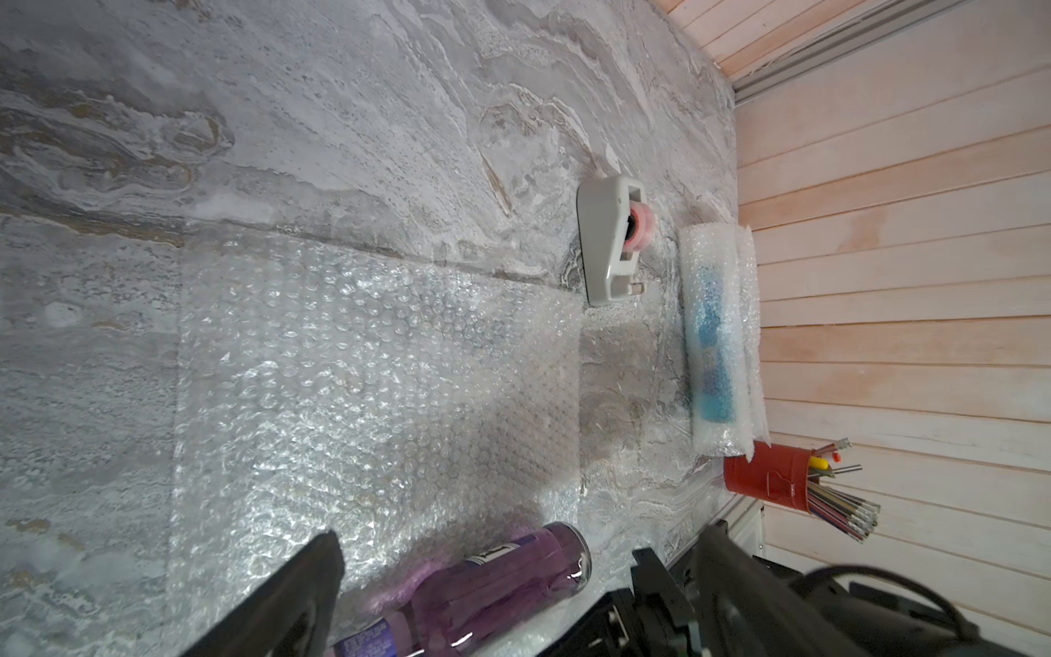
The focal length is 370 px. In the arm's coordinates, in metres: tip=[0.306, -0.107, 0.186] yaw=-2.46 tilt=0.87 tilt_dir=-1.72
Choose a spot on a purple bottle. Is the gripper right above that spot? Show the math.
Purple bottle: pixel (479, 596)
Going straight down, the gripper lands at: (331, 442)
Gap right in the image ≈ 0.088 m
Gap up in the image ≈ -0.103 m
Image right, in the arm's axes = (cos(yaw), sin(yaw)) = (cos(-2.46), sin(-2.46)) = (-0.777, -0.630)
Image up, in the arm's axes = (-sin(yaw), cos(yaw)) = (0.630, -0.777)
Move = gap right × image right + gap up × image up = 0.088 × (-0.777, -0.630) + (-0.103) × (0.630, -0.777) = (-0.133, 0.025) m
New position = tip + move = (0.306, -0.107) + (-0.133, 0.025) = (0.173, -0.082) m
Distance to move = √((-0.133)² + 0.025²) = 0.135 m
Lined up (within 0.02 m)? 0.135 ≥ 0.02, so no
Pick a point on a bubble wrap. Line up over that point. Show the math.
Bubble wrap: pixel (381, 381)
Going straight down, the gripper lands at: (331, 442)
Gap right in the image ≈ 0.029 m
Gap up in the image ≈ 0.033 m
Image right, in the arm's axes = (cos(yaw), sin(yaw)) = (cos(-2.46), sin(-2.46)) = (-0.777, -0.630)
Image up, in the arm's axes = (-sin(yaw), cos(yaw)) = (0.630, -0.777)
Move = gap right × image right + gap up × image up = 0.029 × (-0.777, -0.630) + 0.033 × (0.630, -0.777) = (-0.002, -0.044) m
New position = tip + move = (0.306, -0.107) + (-0.002, -0.044) = (0.304, -0.151) m
Distance to move = √((-0.002)² + (-0.044)²) = 0.044 m
Lined up before the move (within 0.02 m)? 0.044 ≥ 0.02, so no
